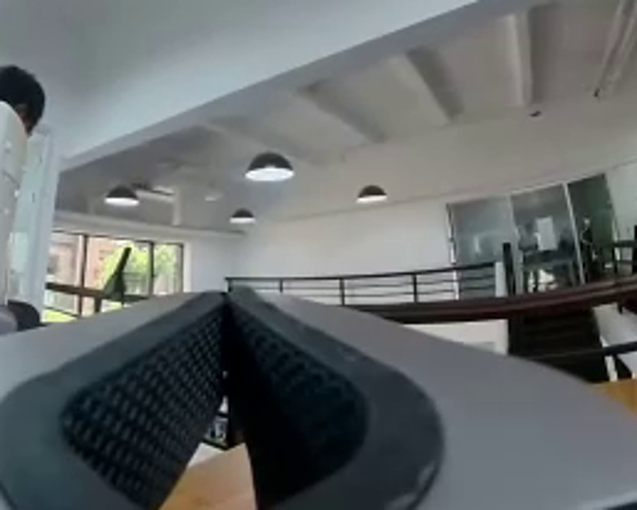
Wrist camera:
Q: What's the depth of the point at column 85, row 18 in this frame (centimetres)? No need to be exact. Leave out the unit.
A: 290
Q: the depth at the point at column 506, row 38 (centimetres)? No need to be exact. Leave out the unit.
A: 422
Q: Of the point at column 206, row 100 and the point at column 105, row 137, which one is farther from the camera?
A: point at column 105, row 137
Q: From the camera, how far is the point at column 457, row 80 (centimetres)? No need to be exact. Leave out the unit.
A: 528
